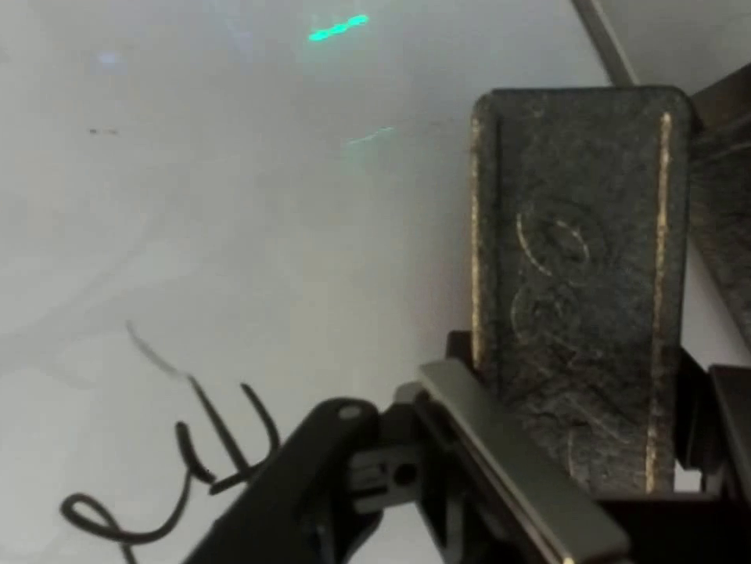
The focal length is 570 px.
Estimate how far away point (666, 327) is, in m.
0.133
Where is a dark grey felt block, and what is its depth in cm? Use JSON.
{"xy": [580, 171], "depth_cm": 12.7}
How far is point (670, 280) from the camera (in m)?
0.131
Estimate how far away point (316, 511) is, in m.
0.087
